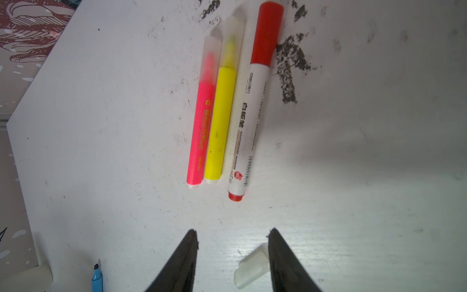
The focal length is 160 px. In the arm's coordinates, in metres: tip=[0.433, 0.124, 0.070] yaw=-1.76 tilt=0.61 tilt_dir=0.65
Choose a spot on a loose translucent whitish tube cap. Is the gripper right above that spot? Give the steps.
Loose translucent whitish tube cap: pixel (252, 266)
Spot straight below the gripper: (263, 201)
Offset right in the image ≈ -0.008 m
Offset up in the image ≈ -0.059 m
Image right, in the arm's axes = (cos(yaw), sin(yaw)) = (cos(-1.76), sin(-1.76)) = (-0.188, -0.982)
Image up, in the arm's axes = (-sin(yaw), cos(yaw)) = (0.982, -0.188)
Move = offset right × image right + offset up × image up = -0.008 × (-0.188, -0.982) + (-0.059) × (0.982, -0.188) = (-0.056, 0.019) m
New position = tip + move = (0.433, 0.124) + (-0.056, 0.019) = (0.377, 0.143) m
Distance to move = √((-0.056)² + 0.019²) = 0.059 m
Lined up (within 0.02 m)? 0.059 ≥ 0.02, so no
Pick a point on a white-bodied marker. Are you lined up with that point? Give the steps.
White-bodied marker: pixel (246, 126)
Spot straight below the gripper: (263, 201)
Offset right in the image ≈ -0.009 m
Offset up in the image ≈ 0.061 m
Image right, in the arm's axes = (cos(yaw), sin(yaw)) = (cos(-1.76), sin(-1.76)) = (-0.188, -0.982)
Image up, in the arm's axes = (-sin(yaw), cos(yaw)) = (0.982, -0.188)
Move = offset right × image right + offset up × image up = -0.009 × (-0.188, -0.982) + 0.061 × (0.982, -0.188) = (0.062, -0.003) m
New position = tip + move = (0.433, 0.124) + (0.062, -0.003) = (0.495, 0.121) m
Distance to move = √(0.062² + (-0.003)²) = 0.062 m
Lined up (within 0.02 m)? 0.062 ≥ 0.02, so no
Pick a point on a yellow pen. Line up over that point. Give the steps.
Yellow pen: pixel (220, 121)
Spot straight below the gripper: (263, 201)
Offset right in the image ≈ -0.035 m
Offset up in the image ≈ 0.066 m
Image right, in the arm's axes = (cos(yaw), sin(yaw)) = (cos(-1.76), sin(-1.76)) = (-0.188, -0.982)
Image up, in the arm's axes = (-sin(yaw), cos(yaw)) = (0.982, -0.188)
Move = offset right × image right + offset up × image up = -0.035 × (-0.188, -0.982) + 0.066 × (0.982, -0.188) = (0.071, 0.022) m
New position = tip + move = (0.433, 0.124) + (0.071, 0.022) = (0.504, 0.146) m
Distance to move = √(0.071² + 0.022²) = 0.074 m
Already lined up (within 0.02 m)? 0.074 ≥ 0.02, so no
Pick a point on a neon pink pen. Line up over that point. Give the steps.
Neon pink pen: pixel (198, 134)
Spot straight below the gripper: (263, 201)
Offset right in the image ≈ -0.059 m
Offset up in the image ≈ 0.055 m
Image right, in the arm's axes = (cos(yaw), sin(yaw)) = (cos(-1.76), sin(-1.76)) = (-0.188, -0.982)
Image up, in the arm's axes = (-sin(yaw), cos(yaw)) = (0.982, -0.188)
Move = offset right × image right + offset up × image up = -0.059 × (-0.188, -0.982) + 0.055 × (0.982, -0.188) = (0.065, 0.048) m
New position = tip + move = (0.433, 0.124) + (0.065, 0.048) = (0.498, 0.172) m
Distance to move = √(0.065² + 0.048²) = 0.081 m
Already lined up (within 0.02 m)? 0.081 ≥ 0.02, so no
